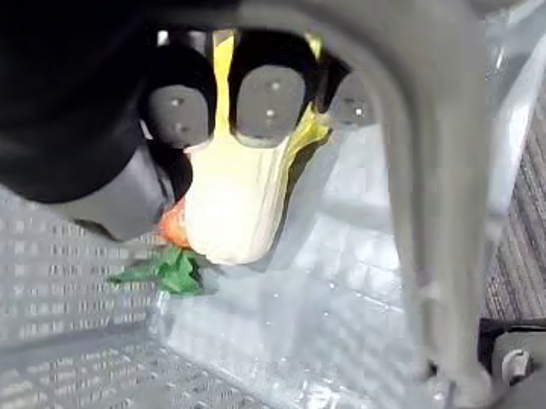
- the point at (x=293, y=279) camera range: 38.2 cm
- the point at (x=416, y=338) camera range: 12.1 cm
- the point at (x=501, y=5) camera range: 7.2 cm
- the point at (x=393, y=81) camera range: 7.0 cm
